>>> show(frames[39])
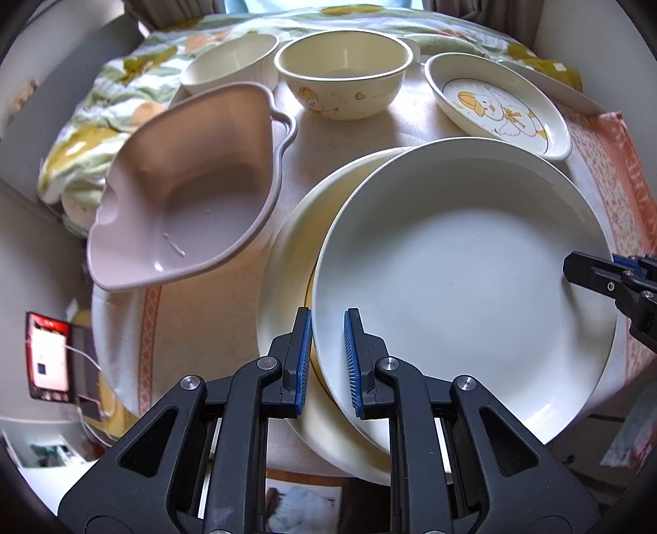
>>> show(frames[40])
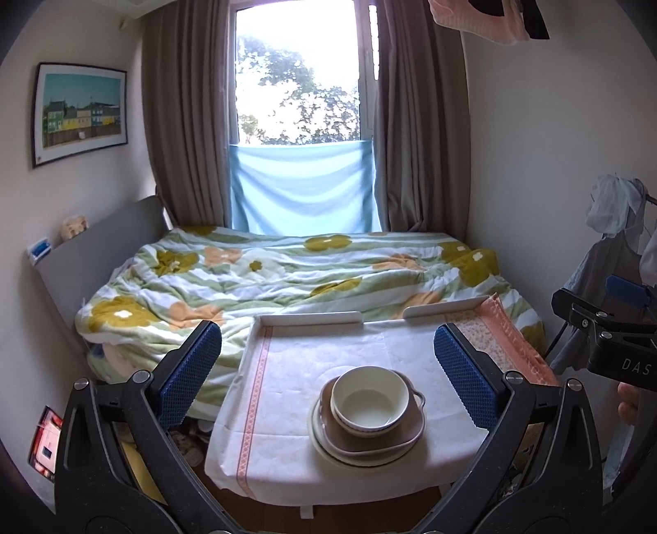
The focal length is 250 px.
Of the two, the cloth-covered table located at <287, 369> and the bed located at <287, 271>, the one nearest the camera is the cloth-covered table.
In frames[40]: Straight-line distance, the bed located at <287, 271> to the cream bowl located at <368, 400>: 0.91 meters.
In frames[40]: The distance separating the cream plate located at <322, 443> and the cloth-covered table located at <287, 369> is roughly 0.22 meters.
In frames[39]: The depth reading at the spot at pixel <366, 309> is 0.12 meters.
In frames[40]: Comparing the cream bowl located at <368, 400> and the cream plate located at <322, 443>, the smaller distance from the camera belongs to the cream plate.
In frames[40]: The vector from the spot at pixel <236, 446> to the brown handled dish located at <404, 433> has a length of 0.28 meters.
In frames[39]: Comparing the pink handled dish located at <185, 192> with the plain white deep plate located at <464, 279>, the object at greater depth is the pink handled dish.
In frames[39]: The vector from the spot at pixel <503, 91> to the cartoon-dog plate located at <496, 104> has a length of 0.04 meters.
